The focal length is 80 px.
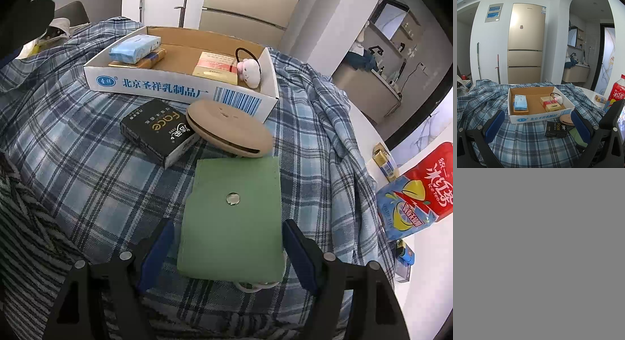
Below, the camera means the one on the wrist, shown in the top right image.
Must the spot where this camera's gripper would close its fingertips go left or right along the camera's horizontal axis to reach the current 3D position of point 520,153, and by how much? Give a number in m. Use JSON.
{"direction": "left", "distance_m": 0.043}

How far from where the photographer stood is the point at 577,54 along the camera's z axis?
1926 mm

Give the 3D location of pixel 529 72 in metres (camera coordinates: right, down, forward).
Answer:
(-0.170, -0.173, 1.213)

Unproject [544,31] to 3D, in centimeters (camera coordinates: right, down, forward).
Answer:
(5.1, -80.3, 100.8)

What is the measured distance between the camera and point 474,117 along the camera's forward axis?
0.18 meters

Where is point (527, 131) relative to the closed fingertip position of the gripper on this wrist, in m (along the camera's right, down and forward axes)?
(-0.033, 0.101, 0.075)

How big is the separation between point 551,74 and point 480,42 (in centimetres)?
161.6

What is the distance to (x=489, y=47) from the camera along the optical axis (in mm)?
1223

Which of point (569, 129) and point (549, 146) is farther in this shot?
point (569, 129)

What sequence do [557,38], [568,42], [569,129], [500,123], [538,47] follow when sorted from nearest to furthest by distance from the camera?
[500,123] → [569,129] → [538,47] → [557,38] → [568,42]

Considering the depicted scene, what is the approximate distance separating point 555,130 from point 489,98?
286mm

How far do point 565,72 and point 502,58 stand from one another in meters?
1.32

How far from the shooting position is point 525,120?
0.22m

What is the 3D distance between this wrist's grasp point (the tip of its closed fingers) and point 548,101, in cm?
20.1

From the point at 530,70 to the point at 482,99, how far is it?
974 mm

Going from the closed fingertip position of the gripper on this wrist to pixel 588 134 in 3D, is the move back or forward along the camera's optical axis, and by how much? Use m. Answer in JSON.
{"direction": "back", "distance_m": 0.073}

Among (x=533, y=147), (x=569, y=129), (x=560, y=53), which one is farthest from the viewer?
(x=560, y=53)

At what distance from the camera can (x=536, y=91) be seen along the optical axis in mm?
406

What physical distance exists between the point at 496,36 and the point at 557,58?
1273mm

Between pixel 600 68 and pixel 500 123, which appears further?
pixel 600 68

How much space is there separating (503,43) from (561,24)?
3.836 feet

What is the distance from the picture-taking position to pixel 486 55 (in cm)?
126.7

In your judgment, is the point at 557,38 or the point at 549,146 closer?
the point at 549,146

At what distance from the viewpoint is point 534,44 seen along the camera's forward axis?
1.06m

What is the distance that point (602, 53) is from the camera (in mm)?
1410

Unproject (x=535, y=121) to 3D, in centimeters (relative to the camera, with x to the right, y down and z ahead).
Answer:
(-1.6, 12.1, 23.9)

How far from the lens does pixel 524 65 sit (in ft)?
3.74
